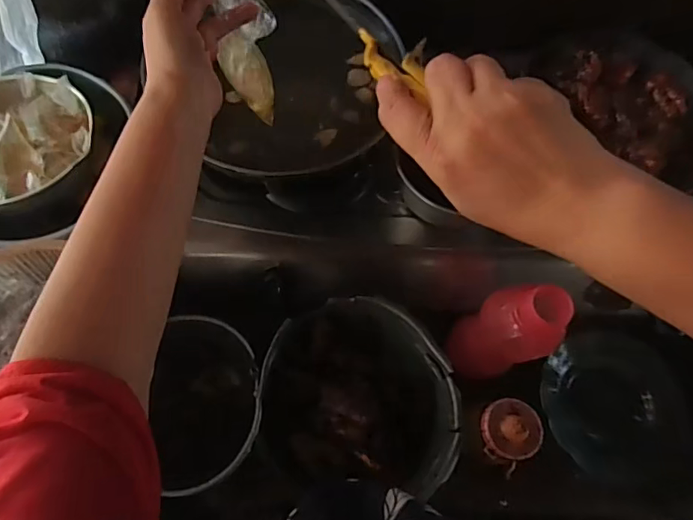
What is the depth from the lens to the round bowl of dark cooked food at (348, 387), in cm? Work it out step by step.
Edge pixels: (362, 297), (363, 479)
Actual span across the line of sight ~ 22.1 cm
Span in pixels = sqrt((363 - 362)**2 + (479 - 297)**2) = 182 px
Focal length ~ 520 px
Depth = focal length * actual span / span in pixels = 520 * 22.1 / 182 = 63.1 cm
